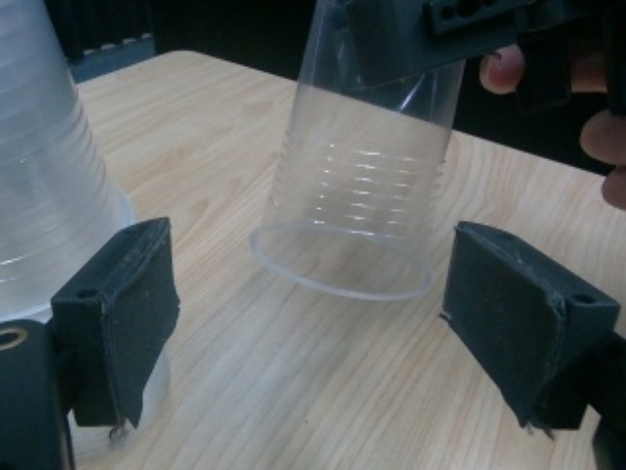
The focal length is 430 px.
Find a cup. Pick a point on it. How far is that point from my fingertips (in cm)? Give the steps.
Where the fingertips would meet: at (308, 263), depth ≈ 11.4 cm
Cup: at (376, 224), depth ≈ 13.9 cm
Ahead = object depth - fingertip depth = 13.9 - 11.4 = 2.5 cm
Right of the fingertips ≈ 2.4 cm
Down from the fingertips ≈ -1.1 cm
Distance = sqrt(ahead^2 + right^2 + down^2) = sqrt(2.5^2 + 2.4^2 + (-1.1)^2) = 3.6 cm
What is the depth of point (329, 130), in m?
0.13
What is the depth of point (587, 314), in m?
0.07
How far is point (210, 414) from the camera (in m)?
0.19
